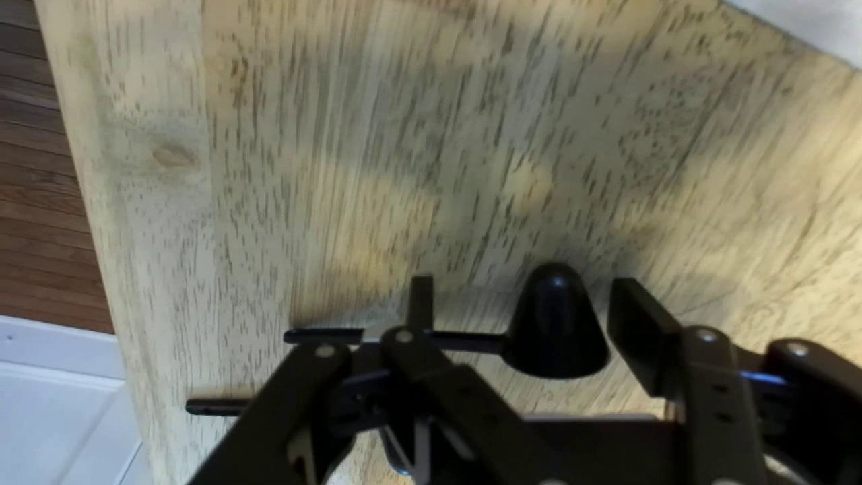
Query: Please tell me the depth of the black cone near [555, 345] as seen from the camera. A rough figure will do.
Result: 16 centimeters
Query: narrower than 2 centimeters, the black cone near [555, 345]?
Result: no
